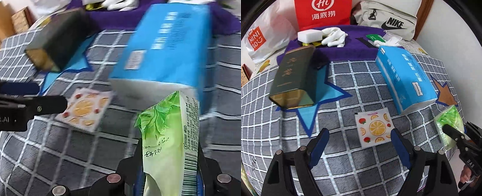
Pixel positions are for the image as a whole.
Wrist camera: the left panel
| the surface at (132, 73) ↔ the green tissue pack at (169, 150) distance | 9.7 cm |
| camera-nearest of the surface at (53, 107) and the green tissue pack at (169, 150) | The green tissue pack at (169, 150) |
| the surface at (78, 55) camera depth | 32.6 cm |
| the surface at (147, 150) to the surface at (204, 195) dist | 4.2 cm |
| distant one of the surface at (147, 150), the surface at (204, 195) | The surface at (147, 150) |
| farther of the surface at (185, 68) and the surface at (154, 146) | The surface at (185, 68) |
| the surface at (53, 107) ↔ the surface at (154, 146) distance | 12.0 cm |
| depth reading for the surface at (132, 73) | 17.0 cm |
